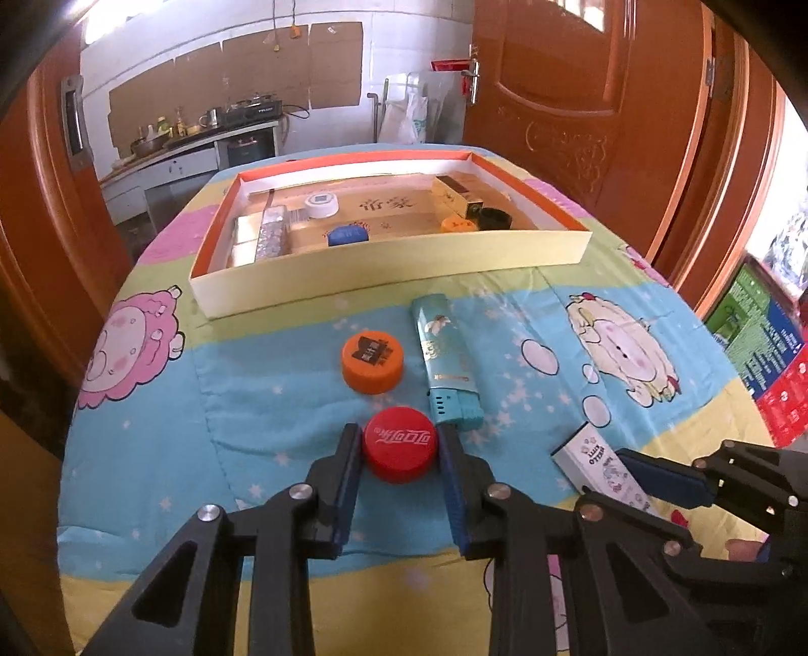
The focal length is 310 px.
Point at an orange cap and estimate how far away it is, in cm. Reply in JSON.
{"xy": [372, 362], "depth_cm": 14.0}
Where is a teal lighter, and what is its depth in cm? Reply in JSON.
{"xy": [445, 360], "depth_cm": 14.9}
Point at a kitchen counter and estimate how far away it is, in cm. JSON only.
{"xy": [202, 142], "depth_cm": 103.8}
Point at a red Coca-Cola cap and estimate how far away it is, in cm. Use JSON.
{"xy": [400, 445], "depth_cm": 11.2}
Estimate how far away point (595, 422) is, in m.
0.134
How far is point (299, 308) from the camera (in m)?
0.177
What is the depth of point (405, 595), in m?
0.086
